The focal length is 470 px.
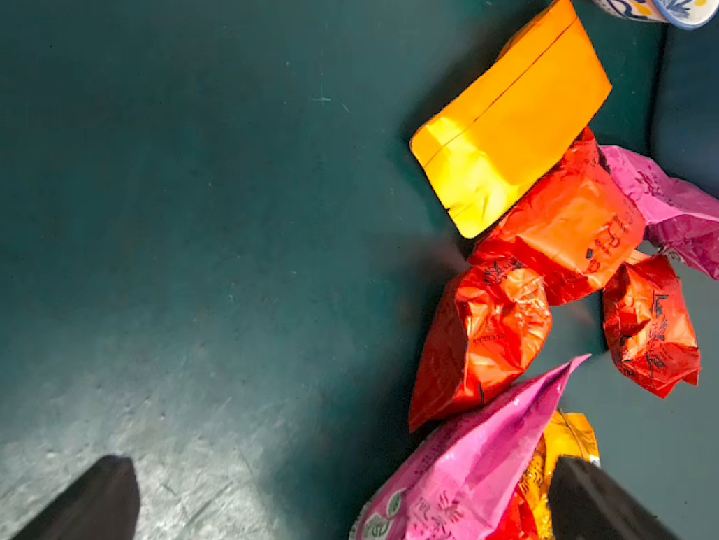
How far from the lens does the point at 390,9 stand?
19.6cm

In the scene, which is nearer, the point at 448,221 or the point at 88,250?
the point at 88,250

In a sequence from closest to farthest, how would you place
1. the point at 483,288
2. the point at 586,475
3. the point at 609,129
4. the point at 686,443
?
the point at 586,475, the point at 483,288, the point at 609,129, the point at 686,443

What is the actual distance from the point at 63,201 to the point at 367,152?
11.2 cm

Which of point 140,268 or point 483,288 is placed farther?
point 483,288

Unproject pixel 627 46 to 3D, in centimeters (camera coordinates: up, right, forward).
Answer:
(13.9, 17.6, 30.2)

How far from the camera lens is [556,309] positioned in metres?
0.277

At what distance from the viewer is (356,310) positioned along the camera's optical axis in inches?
7.82

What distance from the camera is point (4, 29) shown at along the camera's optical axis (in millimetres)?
124

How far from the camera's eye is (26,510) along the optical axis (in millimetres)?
140

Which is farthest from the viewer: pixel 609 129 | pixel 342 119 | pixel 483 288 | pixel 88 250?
pixel 609 129

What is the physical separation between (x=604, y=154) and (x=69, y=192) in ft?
0.862

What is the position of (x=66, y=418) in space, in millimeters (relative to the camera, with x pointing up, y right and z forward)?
(-41, -88, 143)

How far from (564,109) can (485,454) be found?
153 mm

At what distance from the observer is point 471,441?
0.188 m

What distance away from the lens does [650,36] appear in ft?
1.040

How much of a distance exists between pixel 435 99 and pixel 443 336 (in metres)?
0.101

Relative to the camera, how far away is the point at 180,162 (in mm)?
154

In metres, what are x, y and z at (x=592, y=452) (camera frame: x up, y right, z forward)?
(-0.091, 0.126, 0.266)

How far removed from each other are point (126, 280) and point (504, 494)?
151 mm

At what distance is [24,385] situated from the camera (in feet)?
0.446

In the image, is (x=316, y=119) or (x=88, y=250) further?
(x=316, y=119)

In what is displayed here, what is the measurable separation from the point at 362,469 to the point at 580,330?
0.164 meters
